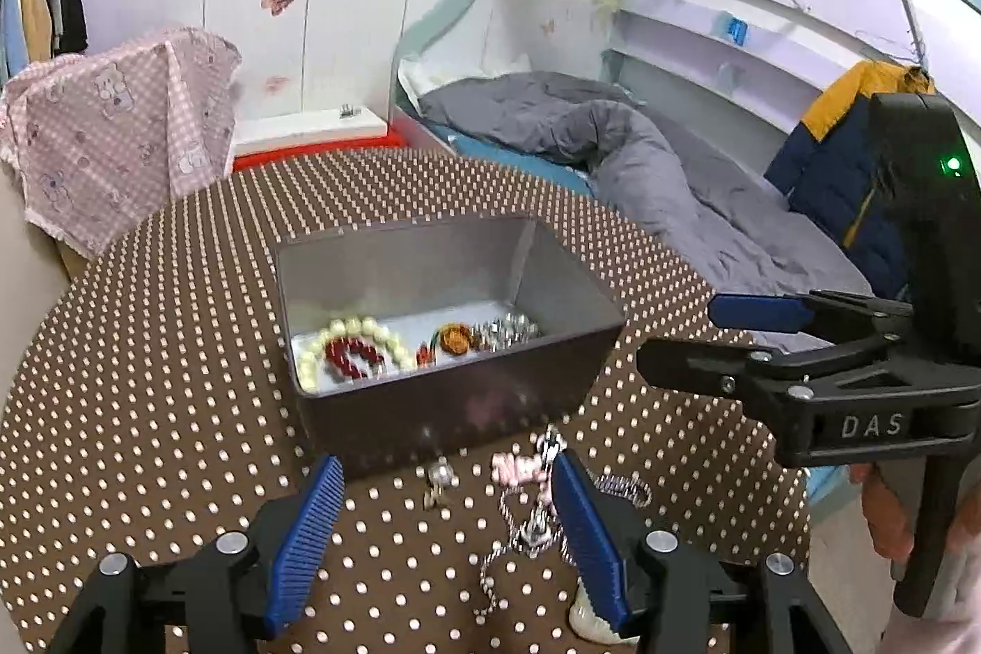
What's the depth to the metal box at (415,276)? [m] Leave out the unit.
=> 0.236
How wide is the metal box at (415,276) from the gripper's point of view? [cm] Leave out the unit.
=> 11.4
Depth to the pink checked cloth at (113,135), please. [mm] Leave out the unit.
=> 654
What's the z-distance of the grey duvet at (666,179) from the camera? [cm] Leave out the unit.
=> 82.5
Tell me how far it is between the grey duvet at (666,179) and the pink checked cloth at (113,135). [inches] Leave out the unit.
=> 49.6
